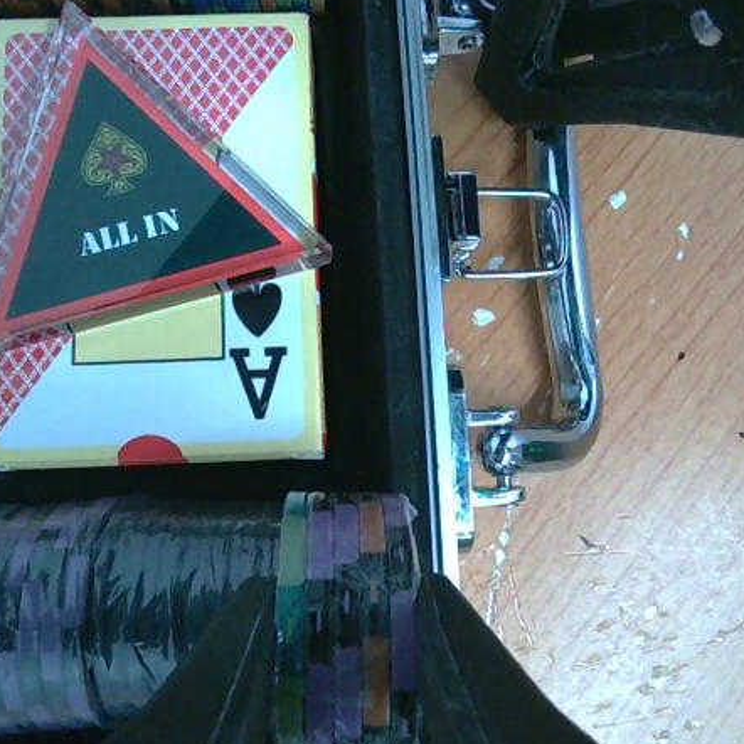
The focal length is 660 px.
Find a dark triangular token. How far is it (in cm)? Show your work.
Pixel: (135, 216)
Opposite edges: (14, 332), (196, 145)
Size in pixels = √((196 - 14)² + (332 - 145)²) = 261 px
Real size ≈ 4.8 cm
Distance = focal length · real size / size in pixels = 660 · 4.8 / 261 = 12.1 cm
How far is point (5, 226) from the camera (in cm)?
12.2
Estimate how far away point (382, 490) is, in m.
0.119
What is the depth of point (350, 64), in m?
0.131
